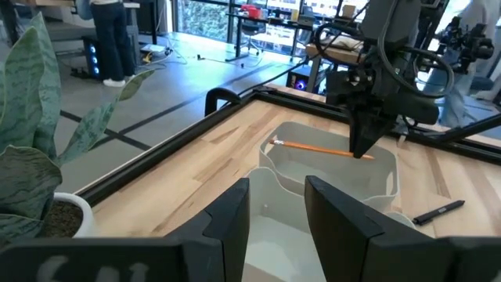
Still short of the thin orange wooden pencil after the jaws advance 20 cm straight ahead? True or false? true
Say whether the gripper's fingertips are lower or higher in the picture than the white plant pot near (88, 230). higher
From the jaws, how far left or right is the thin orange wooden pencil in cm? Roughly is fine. right 3 cm
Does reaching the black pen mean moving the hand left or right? right
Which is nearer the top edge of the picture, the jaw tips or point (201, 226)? the jaw tips
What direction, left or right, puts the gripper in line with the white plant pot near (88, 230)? left
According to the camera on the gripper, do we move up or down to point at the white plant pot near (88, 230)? down
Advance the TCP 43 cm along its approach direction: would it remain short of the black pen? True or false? false
